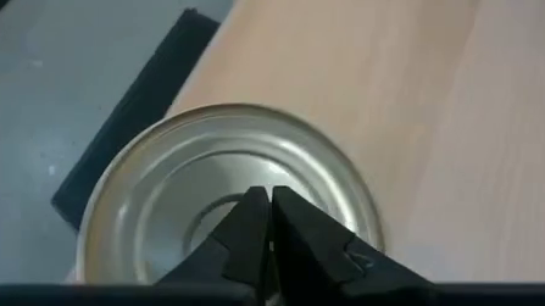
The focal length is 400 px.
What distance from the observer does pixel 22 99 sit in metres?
1.184

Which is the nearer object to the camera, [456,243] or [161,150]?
[161,150]

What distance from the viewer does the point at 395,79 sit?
0.176m

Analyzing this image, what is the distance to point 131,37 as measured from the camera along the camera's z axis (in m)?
1.285

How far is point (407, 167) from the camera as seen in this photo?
164mm

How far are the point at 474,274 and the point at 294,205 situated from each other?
98 mm

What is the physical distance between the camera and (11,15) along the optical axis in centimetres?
127.3

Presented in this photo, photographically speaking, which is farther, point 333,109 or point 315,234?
point 333,109

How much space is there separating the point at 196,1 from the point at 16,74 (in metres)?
0.654

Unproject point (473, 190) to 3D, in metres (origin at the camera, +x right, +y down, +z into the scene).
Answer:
(0.079, 0.015, 0.165)

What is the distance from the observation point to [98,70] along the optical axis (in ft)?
4.058

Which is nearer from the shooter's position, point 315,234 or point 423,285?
point 423,285

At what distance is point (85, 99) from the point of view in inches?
47.38

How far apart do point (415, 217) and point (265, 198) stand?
83 millimetres

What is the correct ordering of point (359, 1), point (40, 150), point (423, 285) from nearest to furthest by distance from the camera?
1. point (423, 285)
2. point (359, 1)
3. point (40, 150)

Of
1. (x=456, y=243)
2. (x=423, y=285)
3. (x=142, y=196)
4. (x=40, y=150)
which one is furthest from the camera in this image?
(x=40, y=150)

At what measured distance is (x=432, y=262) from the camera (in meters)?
0.154

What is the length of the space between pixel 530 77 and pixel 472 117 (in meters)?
0.036

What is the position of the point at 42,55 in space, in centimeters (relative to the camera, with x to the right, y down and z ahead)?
(-77.3, -32.6, 123.7)

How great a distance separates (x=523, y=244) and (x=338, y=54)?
0.339ft

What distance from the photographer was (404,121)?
0.170m

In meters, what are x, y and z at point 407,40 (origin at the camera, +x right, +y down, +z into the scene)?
(0.061, -0.051, 0.183)

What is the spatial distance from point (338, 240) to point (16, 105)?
1.387 meters
